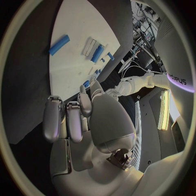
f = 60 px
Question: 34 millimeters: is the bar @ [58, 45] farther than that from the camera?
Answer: yep

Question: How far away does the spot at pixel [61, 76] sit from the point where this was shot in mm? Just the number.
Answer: 169

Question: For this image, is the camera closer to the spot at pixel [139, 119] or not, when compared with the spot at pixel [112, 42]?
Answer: nope

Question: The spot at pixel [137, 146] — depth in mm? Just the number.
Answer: 1128

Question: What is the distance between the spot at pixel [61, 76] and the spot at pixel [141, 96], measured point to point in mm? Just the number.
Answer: 3239

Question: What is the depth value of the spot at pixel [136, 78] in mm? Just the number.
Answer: 348

